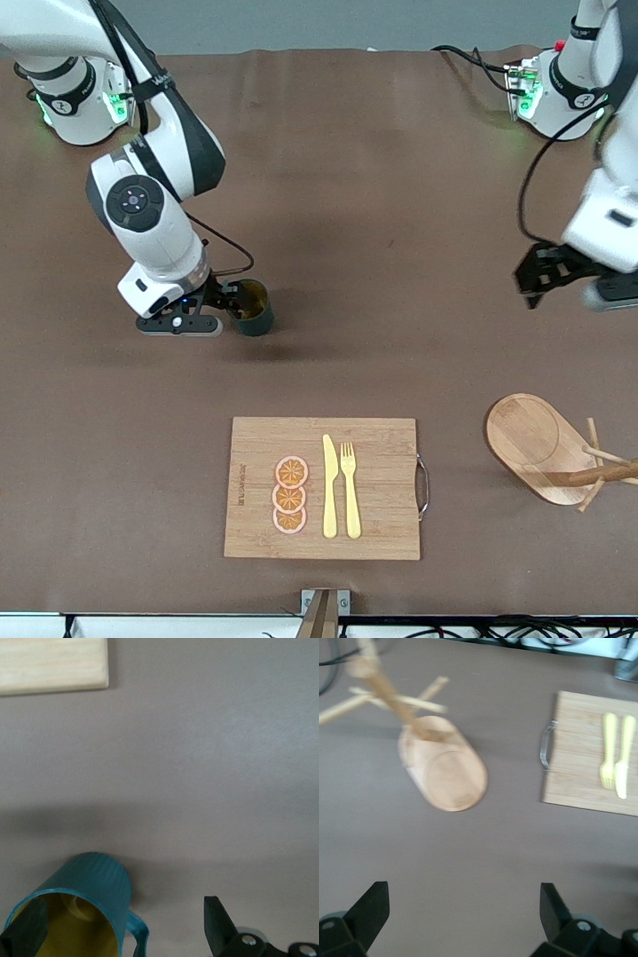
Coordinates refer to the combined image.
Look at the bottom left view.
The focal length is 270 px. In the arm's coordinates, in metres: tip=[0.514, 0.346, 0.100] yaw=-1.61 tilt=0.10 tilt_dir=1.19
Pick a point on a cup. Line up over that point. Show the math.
Cup: at (93, 887)
Going straight down, the gripper lands at: (140, 857)
Error right in the image: about -0.027 m
Error up in the image: about 0.000 m
Image right, in the arm's axes = (cos(yaw), sin(yaw)) = (cos(-1.61), sin(-1.61)) = (-0.039, -0.999)
Image up, in the arm's axes = (-sin(yaw), cos(yaw)) = (0.999, -0.039)
Move = error right * image right + error up * image up = -0.027 * (-0.039, -0.999) + 0.000 * (0.999, -0.039) = (0.001, 0.027) m
Goal = tip + move = (0.514, 0.346) + (0.001, 0.027) = (0.515, 0.373) m
Length of the move = sqrt(0.001^2 + 0.027^2) = 0.027 m
Lined up before the move (within 0.02 m)? 0.027 >= 0.02, so no
